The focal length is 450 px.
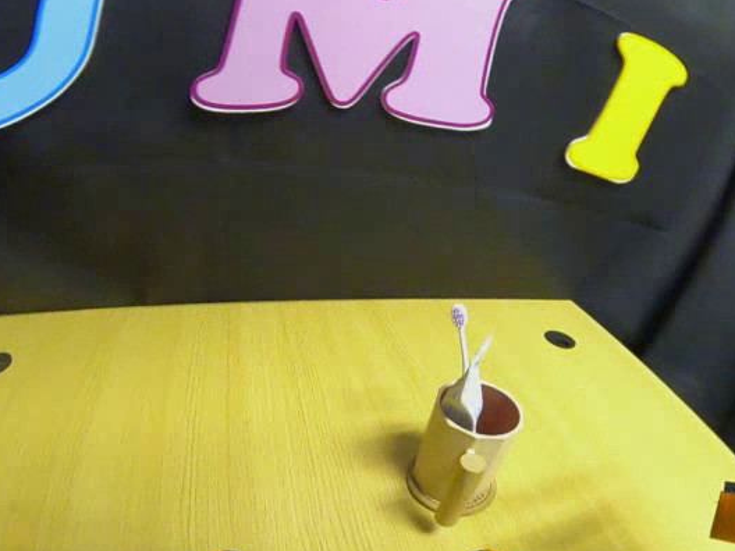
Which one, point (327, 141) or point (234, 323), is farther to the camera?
point (234, 323)

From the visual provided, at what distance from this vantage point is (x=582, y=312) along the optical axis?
798 mm

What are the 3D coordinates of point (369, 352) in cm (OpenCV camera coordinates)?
(0.3, 11.3, 57.0)

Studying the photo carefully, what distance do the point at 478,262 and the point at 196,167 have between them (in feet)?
1.438

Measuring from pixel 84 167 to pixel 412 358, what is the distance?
19.61 inches

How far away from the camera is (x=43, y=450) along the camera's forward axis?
0.324m

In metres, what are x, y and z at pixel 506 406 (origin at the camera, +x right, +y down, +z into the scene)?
(0.121, 0.125, 0.356)

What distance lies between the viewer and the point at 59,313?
0.552 meters

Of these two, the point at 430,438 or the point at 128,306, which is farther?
the point at 128,306

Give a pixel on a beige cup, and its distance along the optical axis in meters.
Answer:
(464, 448), 0.316 meters

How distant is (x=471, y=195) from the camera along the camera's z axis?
0.606 m

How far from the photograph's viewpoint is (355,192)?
568 millimetres

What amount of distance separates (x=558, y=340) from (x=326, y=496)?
49.7cm

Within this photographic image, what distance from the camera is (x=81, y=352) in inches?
18.93

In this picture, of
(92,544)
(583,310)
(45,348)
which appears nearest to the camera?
(92,544)

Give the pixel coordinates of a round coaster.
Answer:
(478, 502)

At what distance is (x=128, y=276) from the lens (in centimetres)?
55.7

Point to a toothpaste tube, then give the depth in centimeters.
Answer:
(469, 391), 32.5 centimeters

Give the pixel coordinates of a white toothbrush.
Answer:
(461, 324)

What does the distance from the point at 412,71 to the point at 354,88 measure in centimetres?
7.3

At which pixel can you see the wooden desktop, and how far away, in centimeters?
[141, 466], 33.6 centimeters

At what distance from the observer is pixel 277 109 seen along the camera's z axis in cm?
47.2
